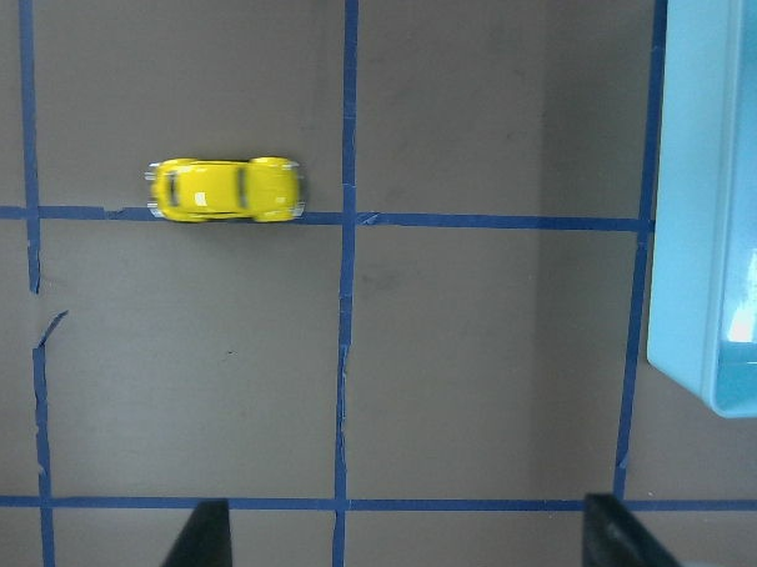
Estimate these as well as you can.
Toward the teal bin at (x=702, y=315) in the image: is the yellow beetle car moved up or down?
Down
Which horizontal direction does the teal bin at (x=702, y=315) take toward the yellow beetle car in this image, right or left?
Left
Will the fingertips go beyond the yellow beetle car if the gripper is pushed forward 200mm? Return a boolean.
False
